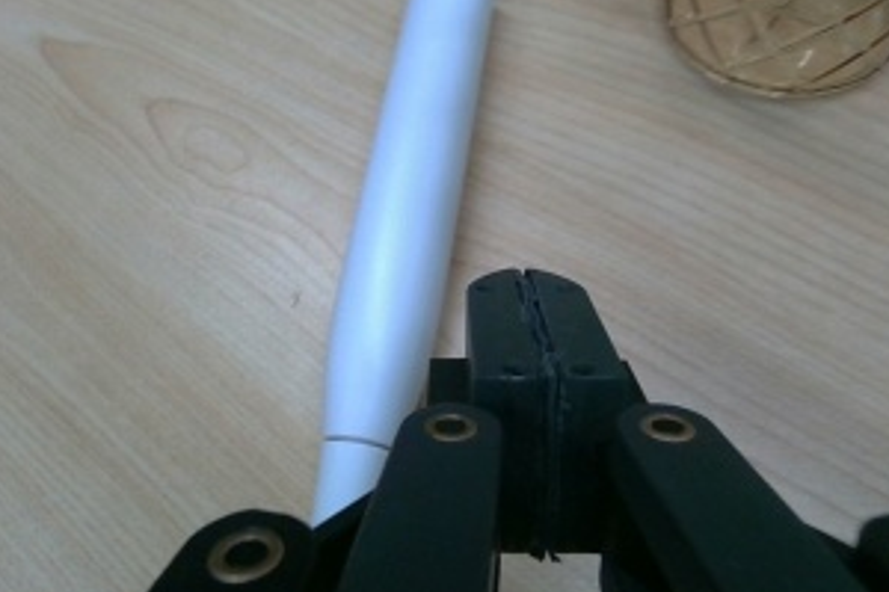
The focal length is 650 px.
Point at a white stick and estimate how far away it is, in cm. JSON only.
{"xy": [392, 288], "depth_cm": 15.1}
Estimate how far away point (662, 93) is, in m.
0.185
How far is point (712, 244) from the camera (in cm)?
16.2
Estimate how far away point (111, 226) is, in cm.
18.1
